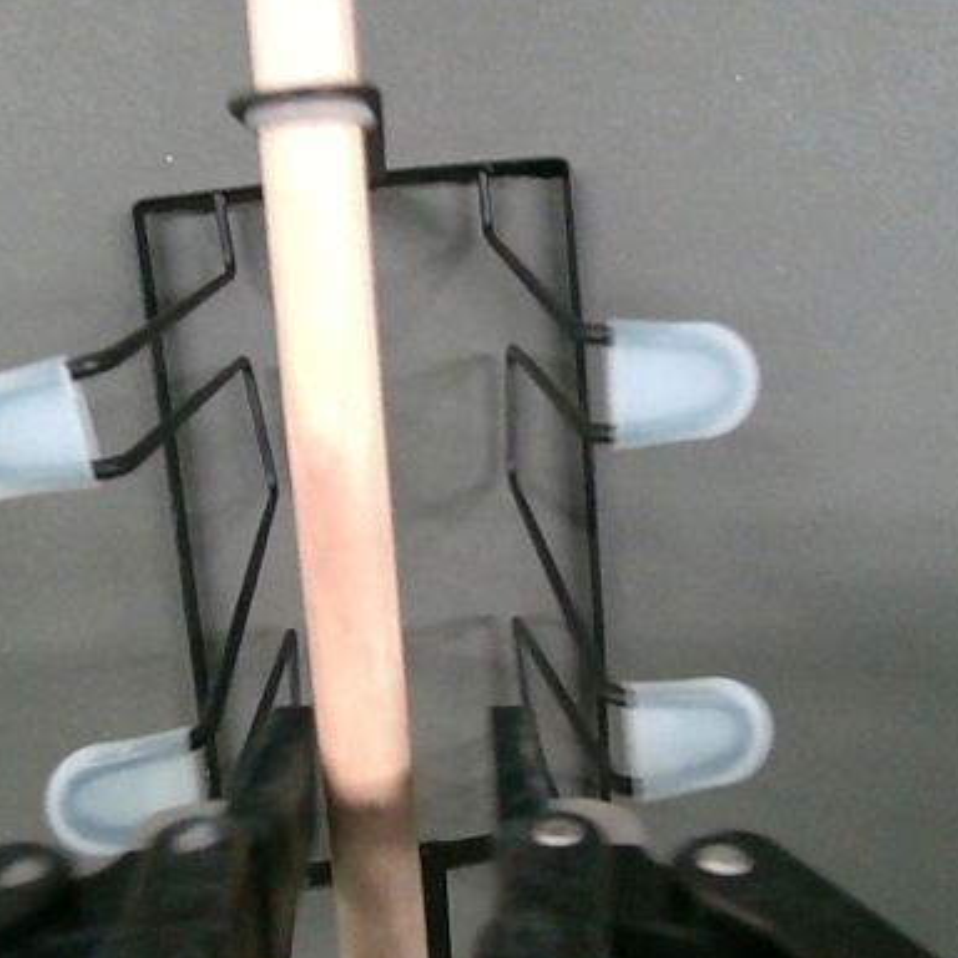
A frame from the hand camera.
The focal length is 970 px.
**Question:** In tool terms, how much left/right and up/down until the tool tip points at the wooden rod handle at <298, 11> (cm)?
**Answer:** 1.1 centimetres to the left and 12.1 centimetres up, roughly.

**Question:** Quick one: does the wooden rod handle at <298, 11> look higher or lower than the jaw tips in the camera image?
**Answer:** The wooden rod handle at <298, 11> is higher in the camera image.

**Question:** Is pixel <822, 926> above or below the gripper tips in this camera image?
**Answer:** Pixel <822, 926> appears below the gripper tips in the camera image.

